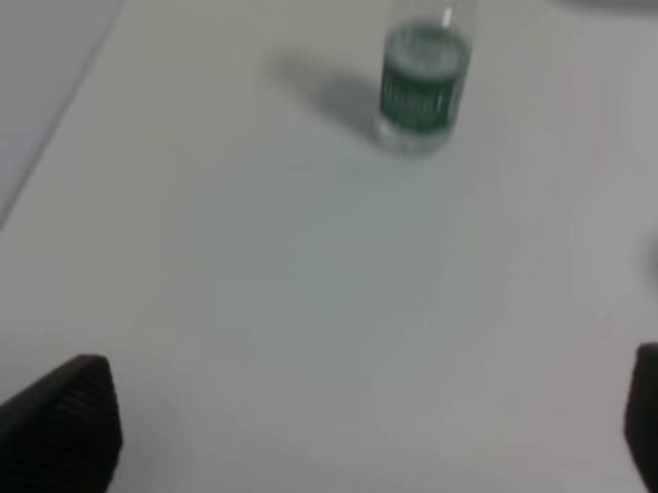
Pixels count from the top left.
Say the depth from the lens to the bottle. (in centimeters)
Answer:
40.0
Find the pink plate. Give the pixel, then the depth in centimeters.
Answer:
No pink plate in this image
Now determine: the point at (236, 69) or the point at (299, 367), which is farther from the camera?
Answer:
point at (236, 69)
